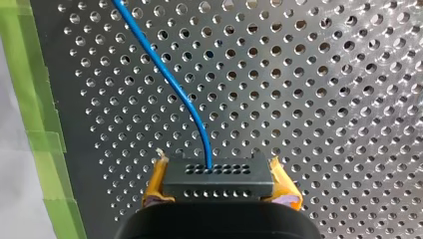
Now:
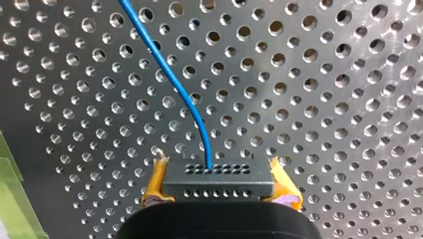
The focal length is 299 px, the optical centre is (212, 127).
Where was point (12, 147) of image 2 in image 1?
[63, 124]
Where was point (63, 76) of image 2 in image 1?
[115, 71]
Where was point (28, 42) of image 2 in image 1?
[93, 44]
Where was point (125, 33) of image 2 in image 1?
[167, 44]
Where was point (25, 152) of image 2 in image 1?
[73, 129]
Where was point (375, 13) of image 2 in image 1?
[346, 46]
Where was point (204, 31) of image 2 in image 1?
[224, 48]
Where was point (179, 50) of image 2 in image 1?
[204, 60]
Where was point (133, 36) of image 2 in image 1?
[172, 47]
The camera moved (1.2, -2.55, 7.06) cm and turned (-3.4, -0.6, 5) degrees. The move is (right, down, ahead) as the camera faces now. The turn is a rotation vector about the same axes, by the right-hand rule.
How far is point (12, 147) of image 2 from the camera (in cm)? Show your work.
Match in image 1: (63, 124)
Lens distortion: small
With the camera's turn undone = (63, 124) rotated by (3.4, 0.6, -5) degrees = (66, 119)
Disparity in x = 66 - 12 = 54 px
Pixels from centre = 66 - 212 = -146 px
Depth = (focal length * move right - pixels from centre * move ahead) / disparity = (299 * 1.2 - (-146) * 7.06) / 54 = (358.8 - (-1030.76)) / 54 = 1389.56 / 54 = 25.7 cm
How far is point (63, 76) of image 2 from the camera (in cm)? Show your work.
Match in image 1: (115, 71)
Lens distortion: small
With the camera's turn undone = (115, 71) rotated by (3.4, 0.6, -5) degrees = (112, 61)
Disparity in x = 112 - 63 = 49 px
Pixels from centre = 112 - 212 = -100 px
Depth = (focal length * move right - pixels from centre * move ahead) / disparity = (299 * 1.2 - (-100) * 7.06) / 49 = (358.8 - (-706)) / 49 = 1064.8 / 49 = 21.7 cm
